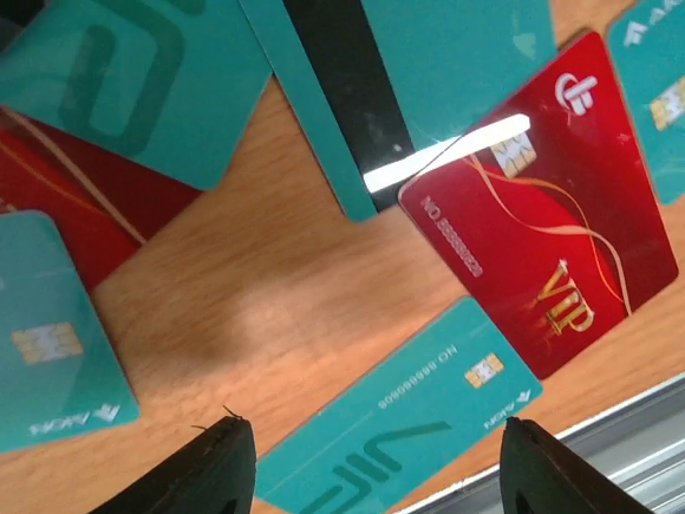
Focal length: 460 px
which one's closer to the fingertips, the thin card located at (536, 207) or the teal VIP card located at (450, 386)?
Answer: The teal VIP card
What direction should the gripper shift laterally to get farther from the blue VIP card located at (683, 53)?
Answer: Left
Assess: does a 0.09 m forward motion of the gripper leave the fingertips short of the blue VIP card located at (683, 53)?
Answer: No
